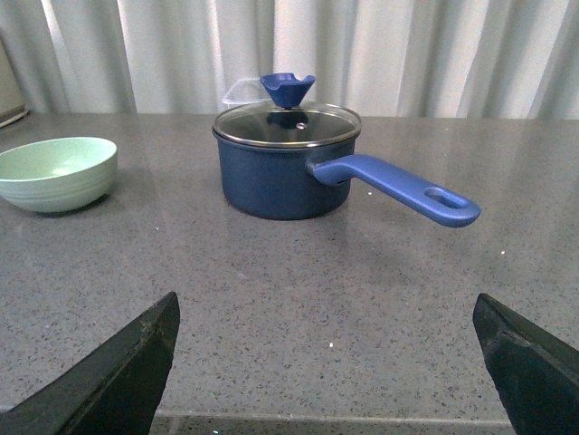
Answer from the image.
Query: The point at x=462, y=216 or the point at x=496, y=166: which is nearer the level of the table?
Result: point at x=496, y=166
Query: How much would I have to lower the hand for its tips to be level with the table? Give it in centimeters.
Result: 13.3
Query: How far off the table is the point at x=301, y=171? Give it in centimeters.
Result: 6.2
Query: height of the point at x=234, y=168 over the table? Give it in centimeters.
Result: 5.4
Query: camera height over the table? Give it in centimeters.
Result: 20.4
